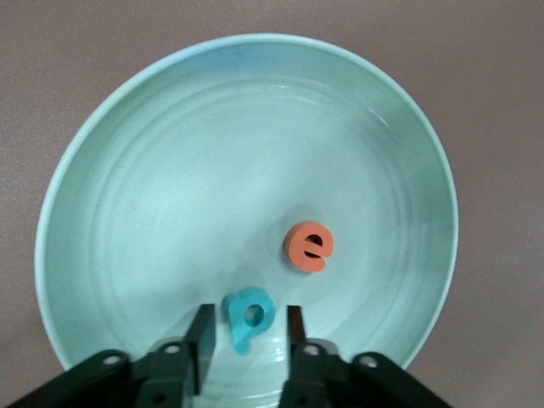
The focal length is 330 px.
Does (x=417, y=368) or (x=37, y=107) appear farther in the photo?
(x=417, y=368)

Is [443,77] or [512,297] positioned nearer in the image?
[443,77]

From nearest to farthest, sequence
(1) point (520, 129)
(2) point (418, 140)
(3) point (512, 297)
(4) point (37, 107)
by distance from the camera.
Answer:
(4) point (37, 107), (2) point (418, 140), (1) point (520, 129), (3) point (512, 297)

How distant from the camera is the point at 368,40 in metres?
0.17

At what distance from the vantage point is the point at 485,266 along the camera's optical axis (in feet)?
0.72

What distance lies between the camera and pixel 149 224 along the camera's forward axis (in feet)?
0.50

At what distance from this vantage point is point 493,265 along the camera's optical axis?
22.1cm

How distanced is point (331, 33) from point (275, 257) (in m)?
0.12

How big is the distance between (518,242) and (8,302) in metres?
0.30

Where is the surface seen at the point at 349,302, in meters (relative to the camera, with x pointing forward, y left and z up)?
(0.189, -0.044, -0.056)

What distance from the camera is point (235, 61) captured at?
0.14 m

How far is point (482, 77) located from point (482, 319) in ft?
0.53

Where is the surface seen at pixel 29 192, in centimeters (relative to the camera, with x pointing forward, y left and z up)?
(14.3, 10.8, 0.6)

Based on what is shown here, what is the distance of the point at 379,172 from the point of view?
0.18 m

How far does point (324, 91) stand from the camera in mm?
159

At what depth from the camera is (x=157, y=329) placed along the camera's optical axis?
16.2 cm

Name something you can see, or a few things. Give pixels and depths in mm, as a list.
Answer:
- round mint-green plate (127, 204): 148 mm

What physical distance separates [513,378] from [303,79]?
26.9 cm
